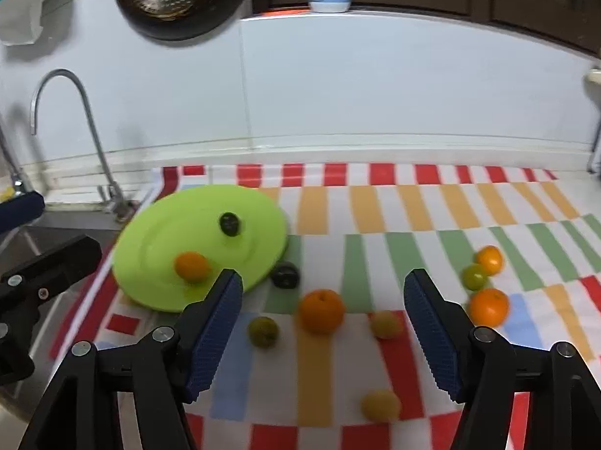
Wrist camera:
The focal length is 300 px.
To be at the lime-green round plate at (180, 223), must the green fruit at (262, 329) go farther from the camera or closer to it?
Farther.
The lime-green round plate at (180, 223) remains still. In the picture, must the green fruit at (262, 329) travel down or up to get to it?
Up.
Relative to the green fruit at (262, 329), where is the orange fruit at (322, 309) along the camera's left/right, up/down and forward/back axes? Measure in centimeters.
5.0 cm right, 1.6 cm up, 1.0 cm forward.
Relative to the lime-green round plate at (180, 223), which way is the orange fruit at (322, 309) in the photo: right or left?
Right.
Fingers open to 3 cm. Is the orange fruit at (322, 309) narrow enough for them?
No.
